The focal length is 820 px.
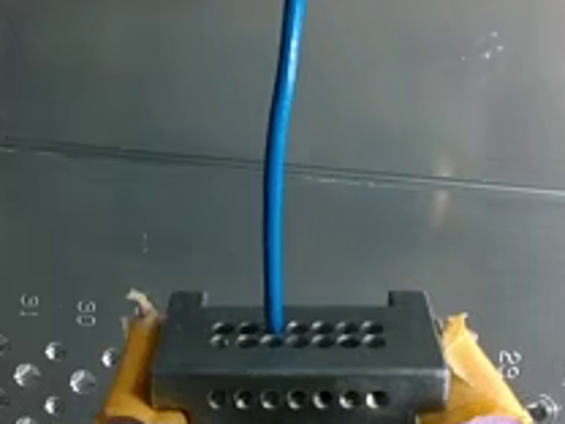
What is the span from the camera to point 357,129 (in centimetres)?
25.1

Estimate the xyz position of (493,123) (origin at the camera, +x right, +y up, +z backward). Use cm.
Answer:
(6.3, 2.6, -24.4)

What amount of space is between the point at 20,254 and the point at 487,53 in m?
0.164

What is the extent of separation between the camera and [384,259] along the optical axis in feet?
0.843

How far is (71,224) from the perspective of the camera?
0.888ft

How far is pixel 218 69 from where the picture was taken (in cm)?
25.4

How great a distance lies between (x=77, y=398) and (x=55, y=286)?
40mm

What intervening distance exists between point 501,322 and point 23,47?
0.174 metres

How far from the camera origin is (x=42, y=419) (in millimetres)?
286

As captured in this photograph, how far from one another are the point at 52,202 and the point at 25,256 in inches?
0.85

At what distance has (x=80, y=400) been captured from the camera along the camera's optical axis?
0.282 meters

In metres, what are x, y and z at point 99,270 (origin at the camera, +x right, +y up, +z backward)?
(-0.061, -0.020, -0.272)

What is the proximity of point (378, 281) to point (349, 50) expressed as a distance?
0.237 feet

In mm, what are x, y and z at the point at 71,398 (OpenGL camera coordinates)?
(-73, -65, -283)

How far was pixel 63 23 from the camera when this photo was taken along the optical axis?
258 millimetres

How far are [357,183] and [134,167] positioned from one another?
72 mm

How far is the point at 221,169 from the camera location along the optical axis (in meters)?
0.260

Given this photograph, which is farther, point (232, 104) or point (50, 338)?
point (50, 338)

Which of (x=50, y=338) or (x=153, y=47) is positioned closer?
(x=153, y=47)

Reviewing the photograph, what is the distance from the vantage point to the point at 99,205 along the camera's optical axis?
0.268 meters

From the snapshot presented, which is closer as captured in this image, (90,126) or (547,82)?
(547,82)
